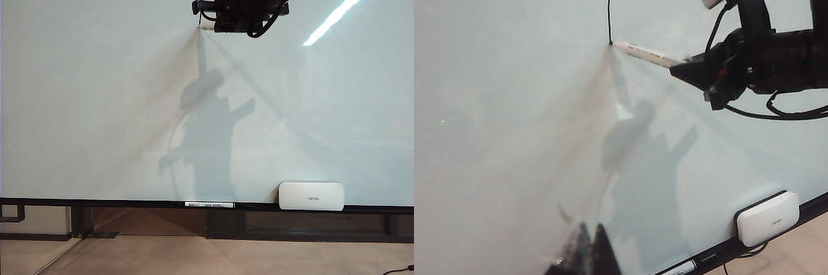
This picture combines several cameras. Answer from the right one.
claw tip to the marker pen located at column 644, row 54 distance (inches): 16.2
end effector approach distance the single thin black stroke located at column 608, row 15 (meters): 0.413
